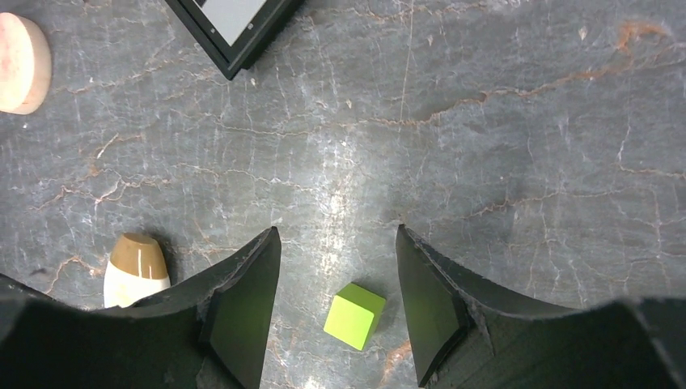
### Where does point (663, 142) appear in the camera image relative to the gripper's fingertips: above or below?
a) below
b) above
b

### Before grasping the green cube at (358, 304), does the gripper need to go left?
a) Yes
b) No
b

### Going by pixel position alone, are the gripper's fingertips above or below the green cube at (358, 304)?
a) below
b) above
b

